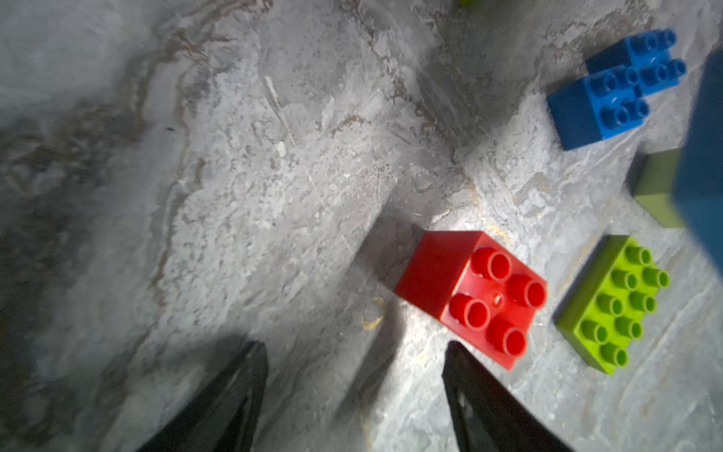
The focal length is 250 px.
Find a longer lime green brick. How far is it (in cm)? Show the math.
Position in the image: (611, 303)
Opposite edges: (583, 358), (645, 248)
Size in the image = √((645 − 583)² + (358 − 248)²) = 126 px
True size ≈ 6.6 cm
Distance from the camera = focal length × true size / size in the image = 250 × 6.6 / 126 = 13.1 cm
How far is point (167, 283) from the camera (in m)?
0.096
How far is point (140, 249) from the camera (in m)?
0.095
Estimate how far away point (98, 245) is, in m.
0.092
